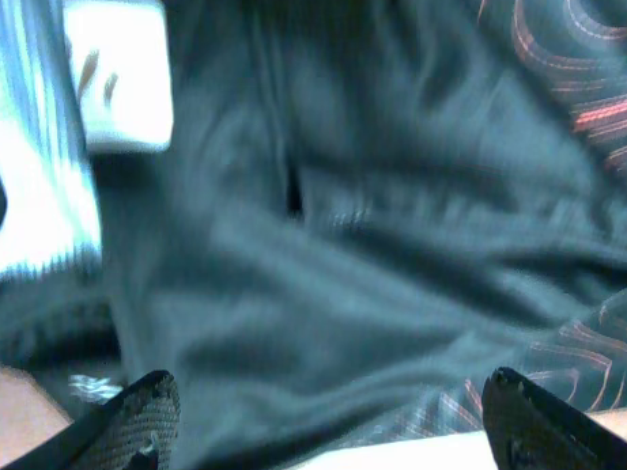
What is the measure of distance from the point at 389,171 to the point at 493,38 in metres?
0.05

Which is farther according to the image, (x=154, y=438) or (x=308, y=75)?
(x=308, y=75)

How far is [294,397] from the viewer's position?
180 millimetres

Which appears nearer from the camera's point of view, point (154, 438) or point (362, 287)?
point (154, 438)

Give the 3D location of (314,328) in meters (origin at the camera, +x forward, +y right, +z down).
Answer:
(0.166, 0.001, 0.035)

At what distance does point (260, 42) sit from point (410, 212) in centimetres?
7.1

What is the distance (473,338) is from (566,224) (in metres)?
0.06

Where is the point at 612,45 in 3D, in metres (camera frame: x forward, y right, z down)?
(0.130, 0.092, -0.058)

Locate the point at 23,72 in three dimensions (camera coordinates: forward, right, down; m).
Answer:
(0.116, -0.074, -0.042)

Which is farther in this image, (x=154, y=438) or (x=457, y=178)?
(x=457, y=178)

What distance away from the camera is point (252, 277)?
154mm

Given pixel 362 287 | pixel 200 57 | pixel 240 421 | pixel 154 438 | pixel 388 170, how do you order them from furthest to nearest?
pixel 240 421 → pixel 362 287 → pixel 388 170 → pixel 200 57 → pixel 154 438

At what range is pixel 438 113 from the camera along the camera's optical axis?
0.440 feet

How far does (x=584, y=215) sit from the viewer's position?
15.6 cm

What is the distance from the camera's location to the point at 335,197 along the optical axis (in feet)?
0.47

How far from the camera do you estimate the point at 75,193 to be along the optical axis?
0.437 feet

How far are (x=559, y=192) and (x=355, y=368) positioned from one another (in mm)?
101

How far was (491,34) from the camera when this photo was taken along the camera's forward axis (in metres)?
0.12

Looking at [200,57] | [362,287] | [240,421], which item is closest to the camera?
[200,57]

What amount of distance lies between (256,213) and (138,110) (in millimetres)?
45

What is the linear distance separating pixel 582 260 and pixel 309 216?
109mm

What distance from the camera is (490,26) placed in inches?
4.88

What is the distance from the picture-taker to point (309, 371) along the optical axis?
0.573 feet
